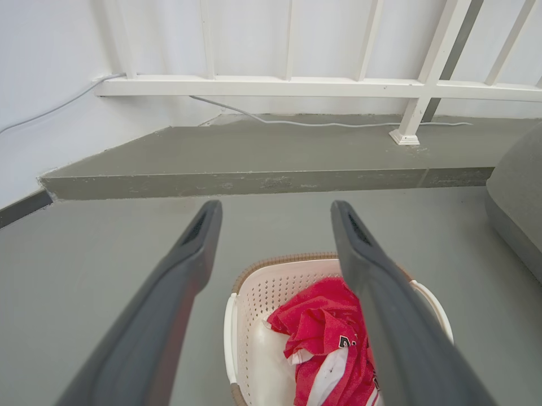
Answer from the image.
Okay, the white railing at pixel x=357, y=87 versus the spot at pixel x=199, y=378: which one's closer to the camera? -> Going with the spot at pixel x=199, y=378.
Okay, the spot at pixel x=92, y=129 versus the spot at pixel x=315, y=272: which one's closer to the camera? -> Going with the spot at pixel x=315, y=272.
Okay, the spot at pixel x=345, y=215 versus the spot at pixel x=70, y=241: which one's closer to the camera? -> Going with the spot at pixel x=345, y=215.
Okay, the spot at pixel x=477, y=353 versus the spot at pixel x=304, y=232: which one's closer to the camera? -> Going with the spot at pixel x=477, y=353.
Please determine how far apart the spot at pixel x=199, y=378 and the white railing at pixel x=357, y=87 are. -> Looks like 72.8 cm.
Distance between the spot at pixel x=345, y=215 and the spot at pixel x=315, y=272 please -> roughly 39.2 cm
